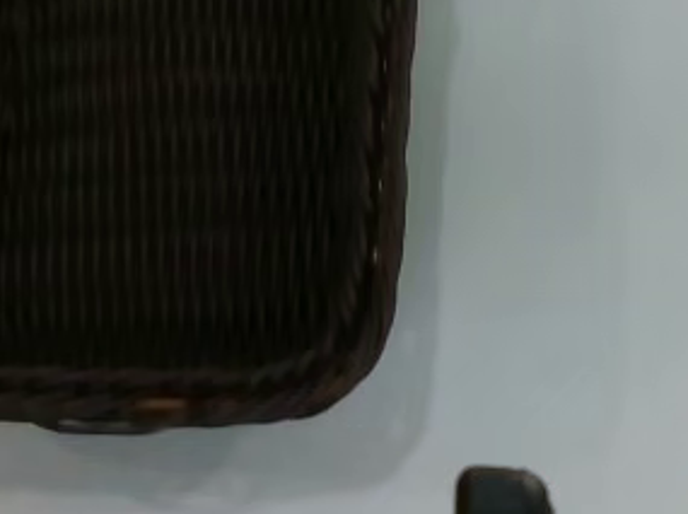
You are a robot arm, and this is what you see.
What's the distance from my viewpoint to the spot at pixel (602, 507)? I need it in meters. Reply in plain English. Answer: The spot at pixel (602, 507) sits 0.481 meters from the camera.
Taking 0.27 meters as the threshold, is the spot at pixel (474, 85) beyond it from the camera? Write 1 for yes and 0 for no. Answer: 1
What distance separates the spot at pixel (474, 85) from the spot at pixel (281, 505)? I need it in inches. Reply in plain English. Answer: Measured point to point, the spot at pixel (474, 85) and the spot at pixel (281, 505) are 6.6 inches apart.
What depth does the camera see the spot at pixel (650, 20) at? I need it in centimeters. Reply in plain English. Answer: The spot at pixel (650, 20) lies at roughly 54.4 centimeters from the camera.
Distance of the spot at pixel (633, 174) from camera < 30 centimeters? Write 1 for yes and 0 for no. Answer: 0
